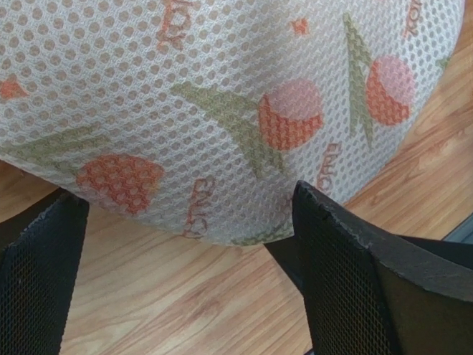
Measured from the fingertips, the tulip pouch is 2 inches away.
